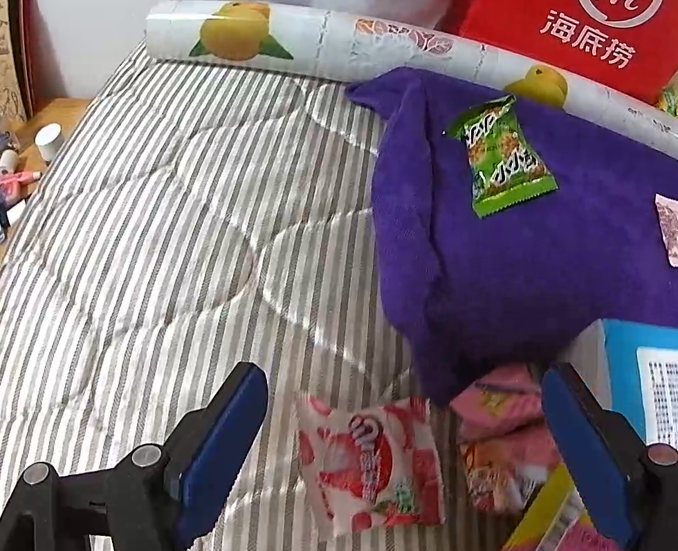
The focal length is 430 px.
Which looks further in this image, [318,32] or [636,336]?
[318,32]

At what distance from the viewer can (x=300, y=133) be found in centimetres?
29.5

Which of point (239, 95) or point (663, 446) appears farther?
point (239, 95)

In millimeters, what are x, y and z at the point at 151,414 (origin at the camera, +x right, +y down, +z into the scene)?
(-95, 68, 189)

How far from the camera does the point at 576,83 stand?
28.6 cm

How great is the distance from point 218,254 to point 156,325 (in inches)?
2.15

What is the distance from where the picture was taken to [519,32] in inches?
11.99

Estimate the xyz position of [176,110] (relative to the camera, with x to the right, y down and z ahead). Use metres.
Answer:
(-0.127, -0.122, 0.289)

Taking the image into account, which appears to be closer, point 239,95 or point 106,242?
point 106,242

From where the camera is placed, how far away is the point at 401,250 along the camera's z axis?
0.684 feet

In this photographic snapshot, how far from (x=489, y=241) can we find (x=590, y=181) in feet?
0.464

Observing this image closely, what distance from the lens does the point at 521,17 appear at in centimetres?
29.1

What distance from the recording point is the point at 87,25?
43.6cm

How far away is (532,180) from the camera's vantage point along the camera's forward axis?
27.5 centimetres

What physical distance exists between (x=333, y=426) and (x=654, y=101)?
0.462m

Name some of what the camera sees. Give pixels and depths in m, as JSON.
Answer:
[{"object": "pink-and-white strawberry-print snack packet", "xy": [372, 468], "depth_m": 0.176}, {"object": "green crinkled snack sachet", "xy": [504, 153], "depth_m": 0.258}]

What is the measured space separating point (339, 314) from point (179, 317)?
87 mm

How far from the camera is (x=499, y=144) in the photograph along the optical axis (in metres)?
0.255
